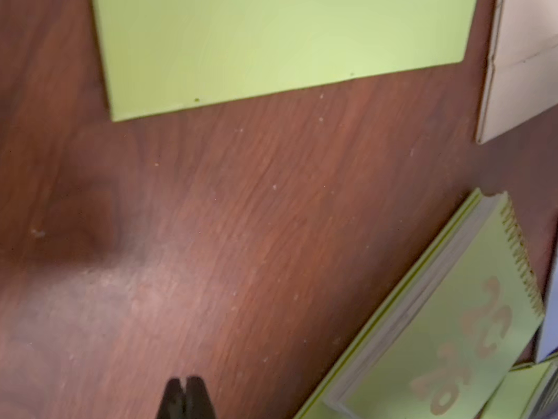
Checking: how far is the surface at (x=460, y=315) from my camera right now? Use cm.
24.4 cm

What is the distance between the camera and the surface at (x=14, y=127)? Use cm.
7.8 cm

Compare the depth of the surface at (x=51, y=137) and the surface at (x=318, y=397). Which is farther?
the surface at (x=318, y=397)

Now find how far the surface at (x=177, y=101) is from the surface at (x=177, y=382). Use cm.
7.3 cm

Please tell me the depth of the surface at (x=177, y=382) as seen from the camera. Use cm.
9.0 cm

